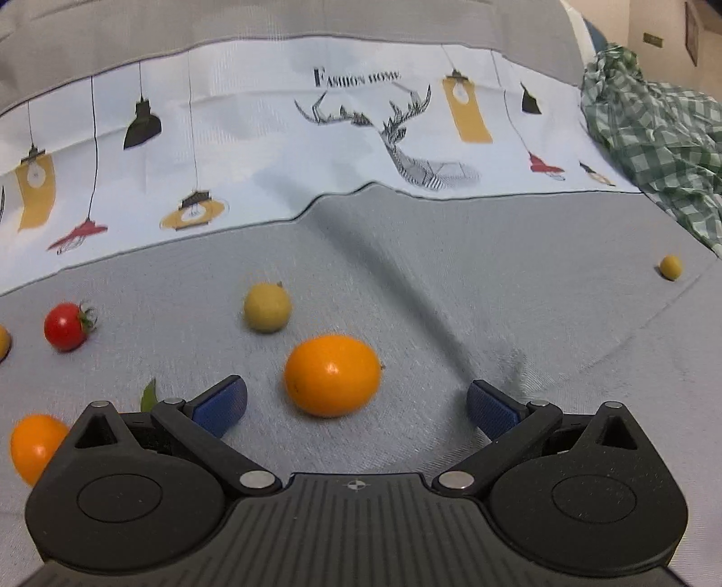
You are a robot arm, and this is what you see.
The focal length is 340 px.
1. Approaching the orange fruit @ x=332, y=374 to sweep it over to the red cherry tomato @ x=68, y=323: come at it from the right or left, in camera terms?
Right
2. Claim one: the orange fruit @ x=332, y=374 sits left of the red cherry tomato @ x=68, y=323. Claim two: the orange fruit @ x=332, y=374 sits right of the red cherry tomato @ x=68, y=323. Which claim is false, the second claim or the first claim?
The first claim
